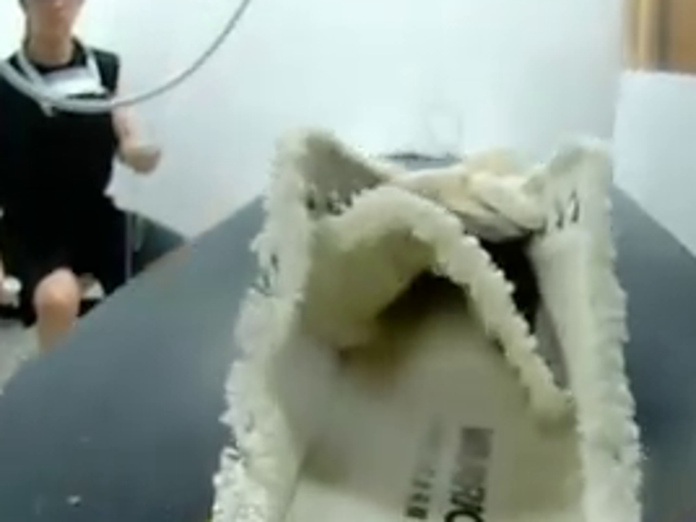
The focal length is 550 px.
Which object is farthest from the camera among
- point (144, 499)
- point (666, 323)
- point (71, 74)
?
point (71, 74)

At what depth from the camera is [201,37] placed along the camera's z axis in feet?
5.079

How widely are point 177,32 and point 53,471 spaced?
165.7cm

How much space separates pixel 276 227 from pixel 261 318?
0.74 inches

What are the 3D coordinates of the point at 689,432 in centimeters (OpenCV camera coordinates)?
(12.5, 6.1, 16.7)

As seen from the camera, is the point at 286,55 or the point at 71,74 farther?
the point at 286,55

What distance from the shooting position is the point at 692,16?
1.109m

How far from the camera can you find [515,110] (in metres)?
1.418

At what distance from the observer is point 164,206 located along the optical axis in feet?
5.812

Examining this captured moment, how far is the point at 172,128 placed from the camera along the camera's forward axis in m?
1.678

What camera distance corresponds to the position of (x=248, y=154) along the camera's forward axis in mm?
1653

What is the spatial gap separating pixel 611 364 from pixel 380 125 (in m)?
1.494

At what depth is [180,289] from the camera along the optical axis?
1.048 feet

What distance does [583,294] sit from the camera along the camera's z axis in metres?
0.109

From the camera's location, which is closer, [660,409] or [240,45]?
[660,409]

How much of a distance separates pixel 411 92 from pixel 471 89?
6.42 inches

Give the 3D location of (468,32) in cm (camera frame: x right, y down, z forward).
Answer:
(29.9, -63.0, 138.5)
